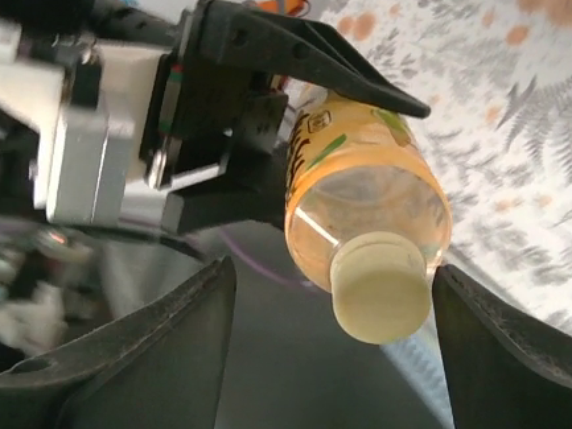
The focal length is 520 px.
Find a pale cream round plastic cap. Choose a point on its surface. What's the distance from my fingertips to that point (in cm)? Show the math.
Where the fingertips would meet: at (333, 272), depth ≈ 14.9 cm
Pale cream round plastic cap: at (379, 272), depth ≈ 15.1 cm
Ahead = object depth - fingertip depth = 15.1 - 14.9 = 0.2 cm
Right of the fingertips ≈ 1.3 cm
Down from the fingertips ≈ 0.0 cm
Total distance = √(ahead² + right² + down²) = √(0.2² + 1.3² + 0.0²) = 1.3 cm
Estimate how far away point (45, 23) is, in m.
0.231
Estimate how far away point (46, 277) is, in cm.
130.8
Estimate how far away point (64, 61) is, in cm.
16.6
